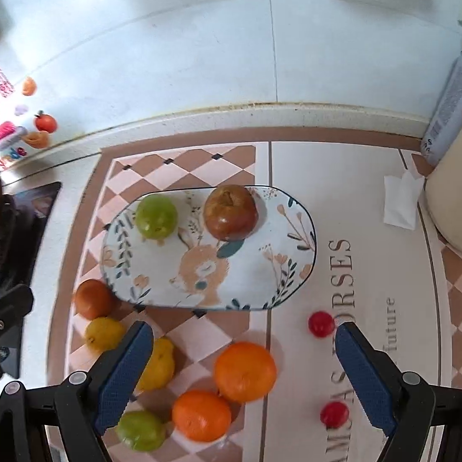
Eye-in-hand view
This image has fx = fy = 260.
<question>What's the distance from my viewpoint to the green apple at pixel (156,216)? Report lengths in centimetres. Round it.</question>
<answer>29 centimetres</answer>
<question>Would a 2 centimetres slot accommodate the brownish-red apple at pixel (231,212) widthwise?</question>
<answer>no</answer>
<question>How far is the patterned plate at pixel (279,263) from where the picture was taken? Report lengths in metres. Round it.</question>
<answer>0.30 metres</answer>
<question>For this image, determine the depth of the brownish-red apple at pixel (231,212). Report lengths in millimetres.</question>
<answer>274 millimetres</answer>
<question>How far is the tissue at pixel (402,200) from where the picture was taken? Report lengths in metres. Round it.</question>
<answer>0.30 metres</answer>
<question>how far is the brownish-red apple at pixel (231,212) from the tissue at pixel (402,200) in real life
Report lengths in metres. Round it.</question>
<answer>0.24 metres</answer>
